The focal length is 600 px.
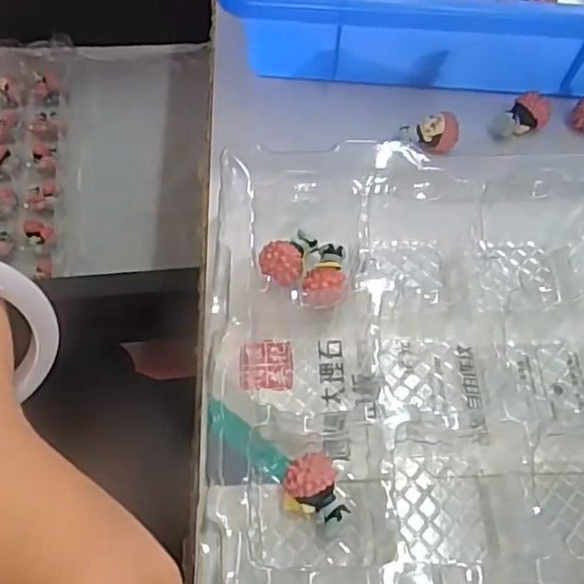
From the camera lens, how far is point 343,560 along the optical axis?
22.3 centimetres

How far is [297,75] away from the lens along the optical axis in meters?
0.337

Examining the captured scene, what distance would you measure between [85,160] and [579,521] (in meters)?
0.600

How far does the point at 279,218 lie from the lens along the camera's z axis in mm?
294

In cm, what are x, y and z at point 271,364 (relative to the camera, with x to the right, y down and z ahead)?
(-0.9, 3.1, 26.0)

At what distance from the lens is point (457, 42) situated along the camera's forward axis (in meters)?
0.301

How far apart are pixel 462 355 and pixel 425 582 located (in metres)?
0.093

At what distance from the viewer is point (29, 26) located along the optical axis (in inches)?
26.93

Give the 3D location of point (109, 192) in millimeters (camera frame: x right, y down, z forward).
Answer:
(-196, -108, 650)

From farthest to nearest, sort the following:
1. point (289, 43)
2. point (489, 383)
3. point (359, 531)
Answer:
point (289, 43)
point (489, 383)
point (359, 531)

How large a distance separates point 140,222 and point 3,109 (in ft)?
0.748

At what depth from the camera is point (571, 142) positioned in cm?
31.5

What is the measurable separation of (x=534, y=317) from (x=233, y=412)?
14.0cm

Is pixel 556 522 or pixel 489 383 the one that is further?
pixel 489 383

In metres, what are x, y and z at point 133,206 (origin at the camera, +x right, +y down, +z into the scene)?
(-0.170, -0.092, 0.646)

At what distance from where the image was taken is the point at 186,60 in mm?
740

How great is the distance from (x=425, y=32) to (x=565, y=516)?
222 millimetres

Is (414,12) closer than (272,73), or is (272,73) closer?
(414,12)

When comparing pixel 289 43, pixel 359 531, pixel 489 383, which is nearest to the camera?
pixel 359 531

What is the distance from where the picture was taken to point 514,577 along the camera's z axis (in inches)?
8.62

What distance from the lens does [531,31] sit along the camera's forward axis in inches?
11.36

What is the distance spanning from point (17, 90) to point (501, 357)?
655 millimetres

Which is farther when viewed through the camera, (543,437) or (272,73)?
(272,73)
